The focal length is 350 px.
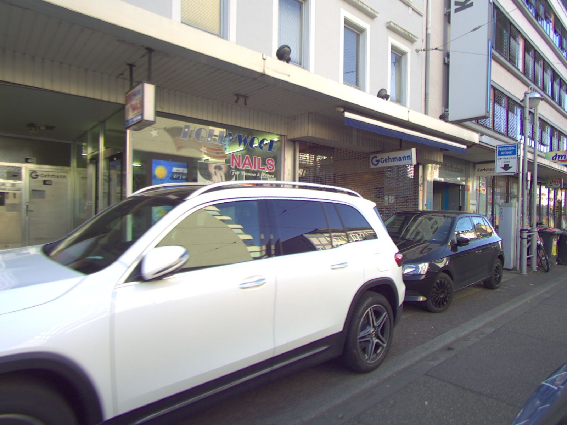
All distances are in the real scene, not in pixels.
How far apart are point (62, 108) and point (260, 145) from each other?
14.2 ft

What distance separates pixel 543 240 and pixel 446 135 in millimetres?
3503

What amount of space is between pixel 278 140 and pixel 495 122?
13.3 m

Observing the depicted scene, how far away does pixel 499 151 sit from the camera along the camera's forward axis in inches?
370

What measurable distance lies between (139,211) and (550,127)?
28472 millimetres

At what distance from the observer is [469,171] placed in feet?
49.2

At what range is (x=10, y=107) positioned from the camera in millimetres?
5995

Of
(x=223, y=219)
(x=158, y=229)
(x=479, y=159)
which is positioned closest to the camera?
(x=158, y=229)

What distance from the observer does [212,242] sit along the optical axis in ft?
11.2

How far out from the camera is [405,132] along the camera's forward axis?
8414 millimetres

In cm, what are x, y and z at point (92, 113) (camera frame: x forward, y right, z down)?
(637, -353, -177)

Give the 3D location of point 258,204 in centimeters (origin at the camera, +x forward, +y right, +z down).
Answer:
(266, -19, -6)

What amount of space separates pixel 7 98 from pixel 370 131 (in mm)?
7585

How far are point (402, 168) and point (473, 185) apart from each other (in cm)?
577

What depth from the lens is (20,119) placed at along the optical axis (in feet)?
22.3

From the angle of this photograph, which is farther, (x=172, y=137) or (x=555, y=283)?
(x=555, y=283)

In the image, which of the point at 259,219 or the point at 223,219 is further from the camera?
the point at 259,219

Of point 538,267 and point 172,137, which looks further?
point 538,267

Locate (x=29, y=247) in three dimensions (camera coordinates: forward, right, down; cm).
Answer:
(253, -187, 25)

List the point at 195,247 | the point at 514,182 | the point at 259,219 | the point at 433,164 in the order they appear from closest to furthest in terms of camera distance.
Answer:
the point at 259,219
the point at 195,247
the point at 433,164
the point at 514,182

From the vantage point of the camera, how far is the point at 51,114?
21.2ft

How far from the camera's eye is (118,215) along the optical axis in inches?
95.4

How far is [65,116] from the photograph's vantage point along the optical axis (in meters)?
6.64
